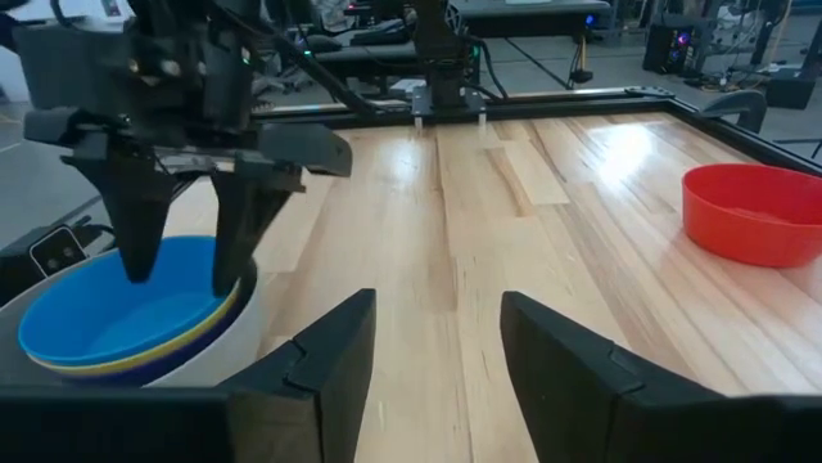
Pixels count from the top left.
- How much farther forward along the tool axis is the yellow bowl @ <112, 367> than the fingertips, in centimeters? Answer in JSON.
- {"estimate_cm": 7.1}
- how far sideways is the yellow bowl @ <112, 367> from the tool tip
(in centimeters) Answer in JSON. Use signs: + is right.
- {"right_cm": -15.6}
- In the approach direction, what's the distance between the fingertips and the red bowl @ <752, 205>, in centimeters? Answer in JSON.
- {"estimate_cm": 27.9}
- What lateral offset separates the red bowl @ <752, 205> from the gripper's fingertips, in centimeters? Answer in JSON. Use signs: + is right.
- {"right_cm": 31.5}
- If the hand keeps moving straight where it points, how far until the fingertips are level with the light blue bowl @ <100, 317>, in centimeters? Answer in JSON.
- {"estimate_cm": 13.9}
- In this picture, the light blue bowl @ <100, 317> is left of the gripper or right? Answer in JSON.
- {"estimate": "left"}
